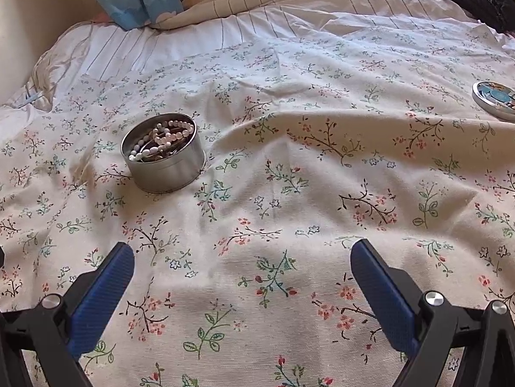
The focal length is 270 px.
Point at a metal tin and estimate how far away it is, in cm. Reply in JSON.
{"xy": [170, 174], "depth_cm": 29.1}
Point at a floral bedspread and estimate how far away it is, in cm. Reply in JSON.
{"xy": [244, 331], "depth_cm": 15.3}
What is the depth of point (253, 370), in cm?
13.2
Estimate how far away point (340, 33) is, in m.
0.550
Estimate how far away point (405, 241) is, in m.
0.169
